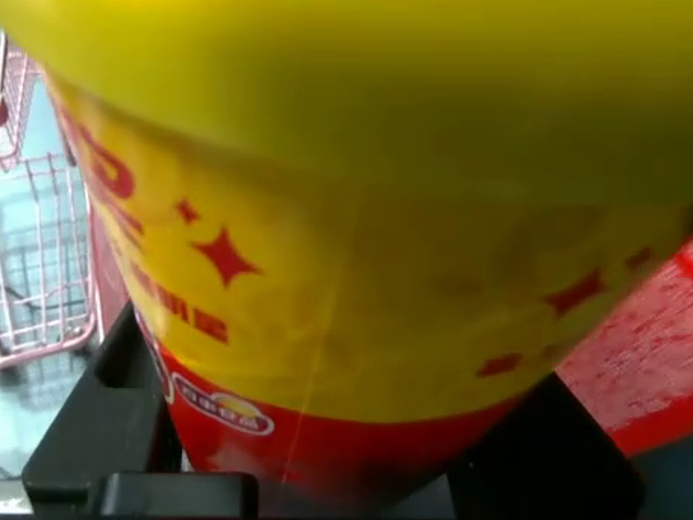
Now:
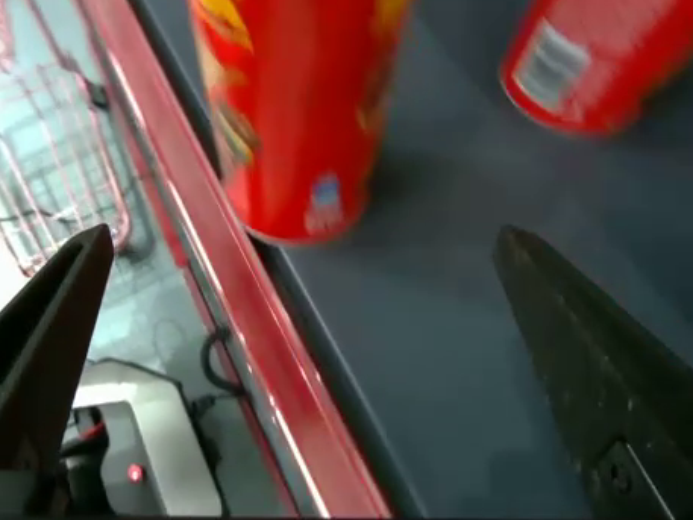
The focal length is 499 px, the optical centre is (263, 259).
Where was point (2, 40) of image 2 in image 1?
[11, 141]
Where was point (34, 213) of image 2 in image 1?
[0, 290]
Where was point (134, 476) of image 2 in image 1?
out of view
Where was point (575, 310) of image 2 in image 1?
on the gripper
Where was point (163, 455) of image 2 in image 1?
out of view
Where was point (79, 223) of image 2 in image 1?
[43, 312]
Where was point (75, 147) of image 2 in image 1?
[62, 233]
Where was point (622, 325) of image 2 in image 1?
on the gripper
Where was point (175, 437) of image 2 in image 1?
out of view
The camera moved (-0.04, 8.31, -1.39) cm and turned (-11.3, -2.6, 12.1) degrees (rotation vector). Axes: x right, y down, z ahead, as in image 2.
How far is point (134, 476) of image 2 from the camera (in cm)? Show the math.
Same point in image 1: out of view, so can't triangulate
Depth ≈ 86.9 cm
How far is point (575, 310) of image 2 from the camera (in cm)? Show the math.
Same point in image 1: it moves with the camera, so can't triangulate
Depth ≈ 9.2 cm
